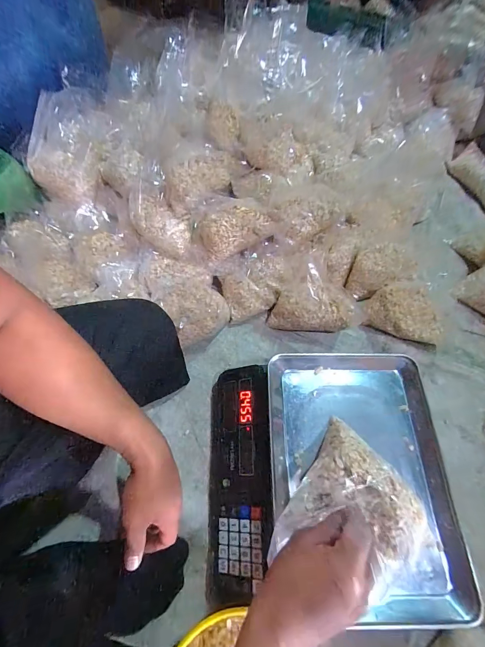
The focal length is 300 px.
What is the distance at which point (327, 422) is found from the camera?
1.498 feet

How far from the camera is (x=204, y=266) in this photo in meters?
0.60

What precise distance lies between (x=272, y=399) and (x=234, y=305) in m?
0.21

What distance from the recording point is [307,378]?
18.91 inches

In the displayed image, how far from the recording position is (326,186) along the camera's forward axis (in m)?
0.62

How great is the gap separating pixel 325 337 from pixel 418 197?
375mm

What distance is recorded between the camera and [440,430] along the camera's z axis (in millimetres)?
547

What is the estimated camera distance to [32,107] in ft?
2.05

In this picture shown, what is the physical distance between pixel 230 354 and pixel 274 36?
2.839 ft

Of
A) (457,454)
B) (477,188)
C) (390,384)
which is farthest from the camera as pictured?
(477,188)

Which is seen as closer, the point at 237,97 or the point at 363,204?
the point at 363,204

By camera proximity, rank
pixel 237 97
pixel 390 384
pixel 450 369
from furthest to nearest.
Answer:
pixel 237 97 → pixel 450 369 → pixel 390 384

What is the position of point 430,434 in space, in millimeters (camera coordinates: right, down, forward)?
(284, 168, 463)

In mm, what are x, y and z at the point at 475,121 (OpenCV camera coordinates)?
(658, -572, 869)

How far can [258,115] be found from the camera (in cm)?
57.8

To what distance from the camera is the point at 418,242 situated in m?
0.77

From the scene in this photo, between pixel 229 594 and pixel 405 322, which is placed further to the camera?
pixel 405 322

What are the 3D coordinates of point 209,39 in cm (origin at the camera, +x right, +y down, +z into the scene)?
(-8.3, -71.6, 76.9)

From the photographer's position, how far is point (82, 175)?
608mm

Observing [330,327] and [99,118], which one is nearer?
[330,327]

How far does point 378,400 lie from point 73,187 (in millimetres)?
694

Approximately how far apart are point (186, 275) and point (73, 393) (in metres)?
0.32

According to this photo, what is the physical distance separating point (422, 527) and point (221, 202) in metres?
0.55
